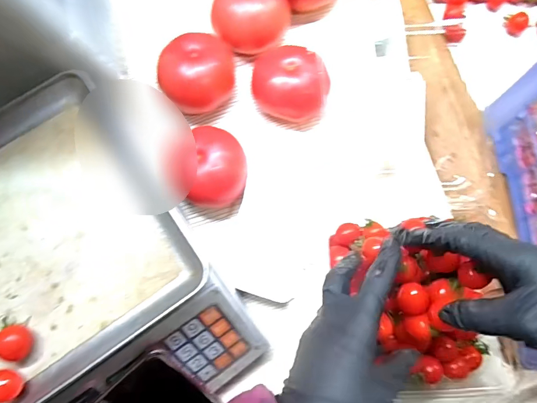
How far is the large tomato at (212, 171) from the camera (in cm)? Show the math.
Opposite edges: (214, 126), (214, 207)
Real size ≈ 8.6 cm
Apparent size = 207 - 126 = 81 px
Focal length ≈ 360 px
Depth = focal length × real size / apparent size = 360 × 8.6 / 81 = 38.2 cm
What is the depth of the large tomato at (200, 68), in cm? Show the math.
Opposite edges: (195, 32), (195, 114)
Real size ≈ 9.8 cm
Apparent size = 114 - 32 = 82 px
Depth = focal length × real size / apparent size = 360 × 9.8 / 82 = 43.0 cm
